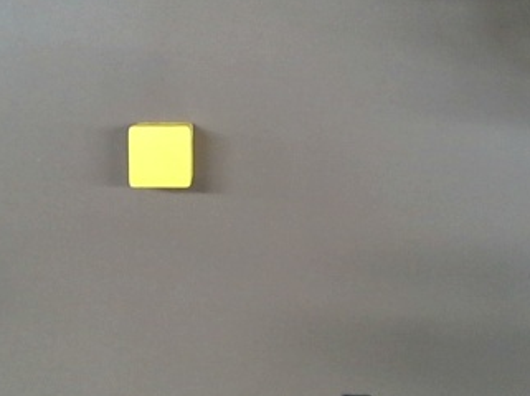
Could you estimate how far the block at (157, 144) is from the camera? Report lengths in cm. 50.3 cm
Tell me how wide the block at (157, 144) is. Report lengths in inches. 2.0 in
